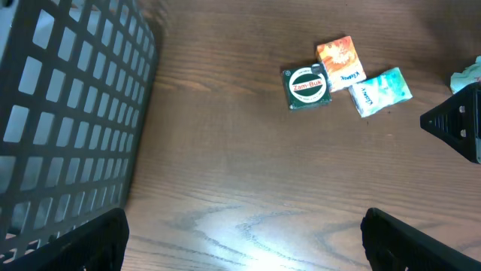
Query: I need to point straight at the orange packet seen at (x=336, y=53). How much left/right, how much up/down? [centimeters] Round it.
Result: right 14 cm, up 2 cm
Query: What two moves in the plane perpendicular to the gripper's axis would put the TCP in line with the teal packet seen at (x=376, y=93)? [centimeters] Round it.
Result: right 20 cm, down 3 cm
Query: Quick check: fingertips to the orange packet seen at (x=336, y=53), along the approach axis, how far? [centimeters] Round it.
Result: about 32 cm
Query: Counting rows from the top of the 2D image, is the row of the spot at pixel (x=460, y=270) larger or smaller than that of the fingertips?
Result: larger
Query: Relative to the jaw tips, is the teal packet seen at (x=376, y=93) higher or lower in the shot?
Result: higher
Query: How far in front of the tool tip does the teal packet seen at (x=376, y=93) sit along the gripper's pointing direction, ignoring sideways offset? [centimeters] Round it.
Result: about 28 cm
